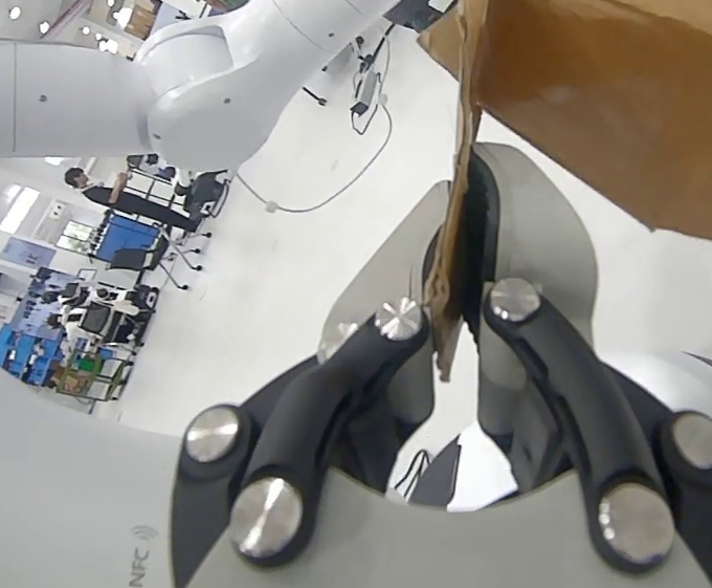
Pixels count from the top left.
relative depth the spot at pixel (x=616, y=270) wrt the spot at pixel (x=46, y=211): -16.2 feet
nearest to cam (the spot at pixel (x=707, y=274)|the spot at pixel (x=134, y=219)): The spot at pixel (x=707, y=274)
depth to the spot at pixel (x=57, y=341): 15.9 feet
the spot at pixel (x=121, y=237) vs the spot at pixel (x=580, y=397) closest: The spot at pixel (x=580, y=397)
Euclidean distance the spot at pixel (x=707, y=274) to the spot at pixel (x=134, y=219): 16.3 feet
